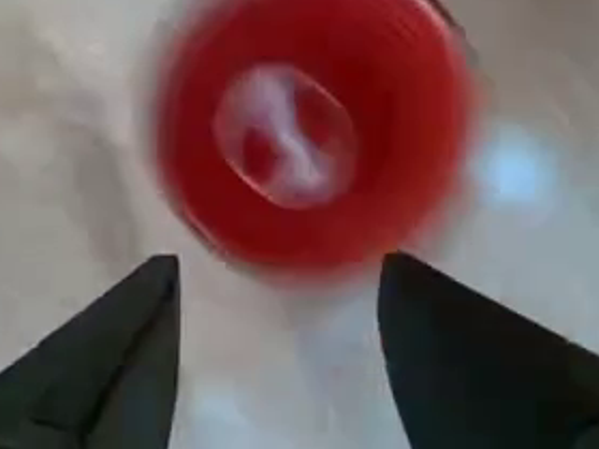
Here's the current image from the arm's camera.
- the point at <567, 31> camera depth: 30.3 cm.
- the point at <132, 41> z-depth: 27.8 cm.
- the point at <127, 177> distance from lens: 27.8 cm.
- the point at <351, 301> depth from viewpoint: 29.4 cm.
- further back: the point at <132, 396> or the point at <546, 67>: The point at <546, 67>.
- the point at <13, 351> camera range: 27.4 cm.
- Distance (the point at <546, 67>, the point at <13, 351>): 25.1 cm.
